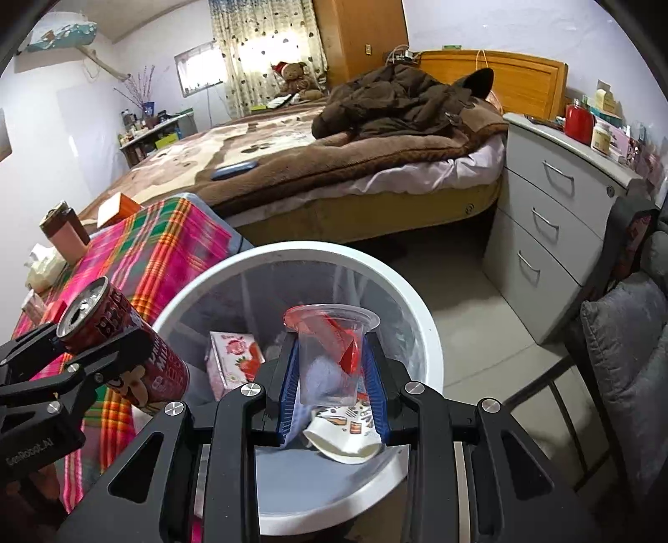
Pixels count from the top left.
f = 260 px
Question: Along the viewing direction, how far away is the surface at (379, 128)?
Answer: about 64.6 centimeters

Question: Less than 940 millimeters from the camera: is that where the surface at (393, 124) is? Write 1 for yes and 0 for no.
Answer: 1

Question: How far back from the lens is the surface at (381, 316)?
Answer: about 22.4 centimeters

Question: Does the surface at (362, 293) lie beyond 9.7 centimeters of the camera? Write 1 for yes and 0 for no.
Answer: 1

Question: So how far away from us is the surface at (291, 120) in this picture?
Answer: about 111.2 centimeters

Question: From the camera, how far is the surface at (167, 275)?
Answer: about 28.7 centimeters

